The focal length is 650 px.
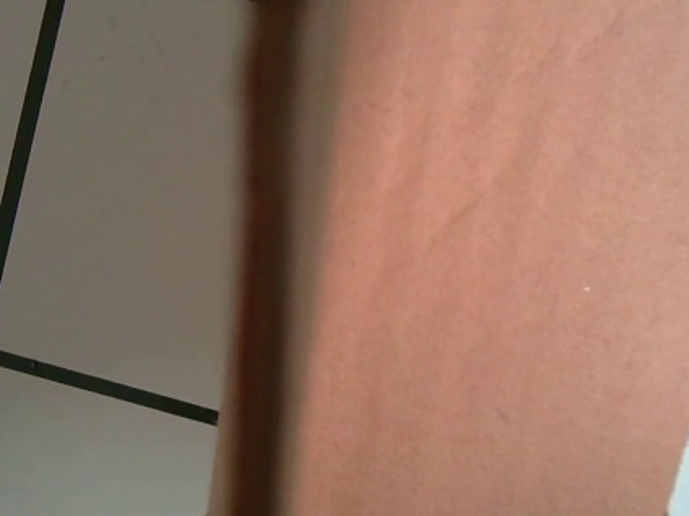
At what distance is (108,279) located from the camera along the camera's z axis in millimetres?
157

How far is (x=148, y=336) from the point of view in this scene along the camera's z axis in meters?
0.16

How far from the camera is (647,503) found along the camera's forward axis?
0.05 meters

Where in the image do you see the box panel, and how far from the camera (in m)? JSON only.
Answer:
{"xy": [517, 240], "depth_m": 0.051}

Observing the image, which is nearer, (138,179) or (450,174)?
(450,174)

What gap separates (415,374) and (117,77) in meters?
0.13

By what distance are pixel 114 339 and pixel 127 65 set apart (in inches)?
2.54

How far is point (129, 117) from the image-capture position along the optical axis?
0.15 m

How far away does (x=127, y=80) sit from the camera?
6.08 inches

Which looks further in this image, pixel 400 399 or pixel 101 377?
pixel 101 377

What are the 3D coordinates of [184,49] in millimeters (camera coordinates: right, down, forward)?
(-37, -48, 154)

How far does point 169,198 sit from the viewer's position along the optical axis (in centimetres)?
15.6

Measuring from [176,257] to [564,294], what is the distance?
12.1cm

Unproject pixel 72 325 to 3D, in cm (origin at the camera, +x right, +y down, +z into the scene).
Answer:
(-6.6, 1.6, 15.8)

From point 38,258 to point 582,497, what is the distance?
0.14m

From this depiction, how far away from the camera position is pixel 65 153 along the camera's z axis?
0.511 feet

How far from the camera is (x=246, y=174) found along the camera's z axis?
15.5cm
